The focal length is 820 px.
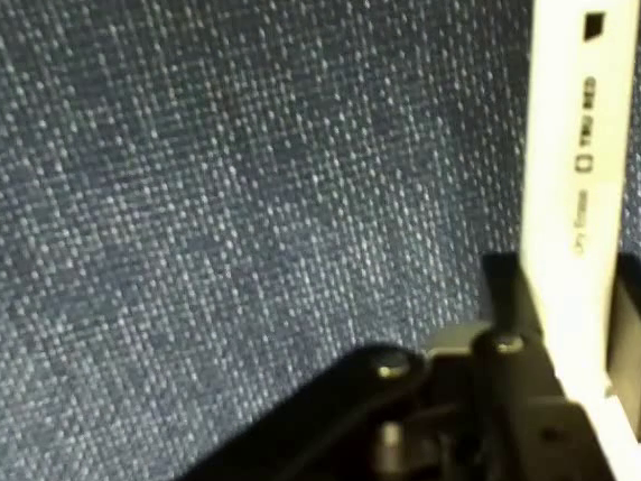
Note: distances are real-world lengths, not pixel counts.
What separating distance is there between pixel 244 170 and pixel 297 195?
0.016 meters

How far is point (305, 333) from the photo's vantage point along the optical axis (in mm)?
249

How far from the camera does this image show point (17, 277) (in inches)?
9.04

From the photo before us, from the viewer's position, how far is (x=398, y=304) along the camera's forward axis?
0.248 metres

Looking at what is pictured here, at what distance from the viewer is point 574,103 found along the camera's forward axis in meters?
0.142

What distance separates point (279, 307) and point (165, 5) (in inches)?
3.56

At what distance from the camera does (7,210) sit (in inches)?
8.71

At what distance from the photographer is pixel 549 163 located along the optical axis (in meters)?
0.146

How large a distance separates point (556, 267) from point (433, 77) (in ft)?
0.278

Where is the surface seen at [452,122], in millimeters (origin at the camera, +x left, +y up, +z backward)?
(-37, 33, -225)

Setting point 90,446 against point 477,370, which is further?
point 90,446

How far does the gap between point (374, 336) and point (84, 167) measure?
97 mm

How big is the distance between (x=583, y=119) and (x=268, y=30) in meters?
0.094

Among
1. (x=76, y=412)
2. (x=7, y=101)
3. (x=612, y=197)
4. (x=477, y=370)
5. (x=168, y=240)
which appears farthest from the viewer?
(x=76, y=412)

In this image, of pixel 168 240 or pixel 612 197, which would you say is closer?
pixel 612 197

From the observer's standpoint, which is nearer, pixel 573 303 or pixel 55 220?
pixel 573 303

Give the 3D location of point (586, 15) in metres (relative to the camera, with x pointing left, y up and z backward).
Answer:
(-0.046, 0.039, -0.137)

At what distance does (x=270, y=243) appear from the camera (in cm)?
23.5

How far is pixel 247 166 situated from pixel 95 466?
107 millimetres

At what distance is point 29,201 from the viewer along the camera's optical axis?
22.1 cm

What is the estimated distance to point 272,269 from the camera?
23.8 cm

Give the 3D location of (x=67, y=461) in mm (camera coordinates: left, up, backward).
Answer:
(75, -66, -258)

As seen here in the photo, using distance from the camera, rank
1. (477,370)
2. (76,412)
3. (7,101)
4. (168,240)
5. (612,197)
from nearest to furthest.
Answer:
(477,370)
(612,197)
(7,101)
(168,240)
(76,412)
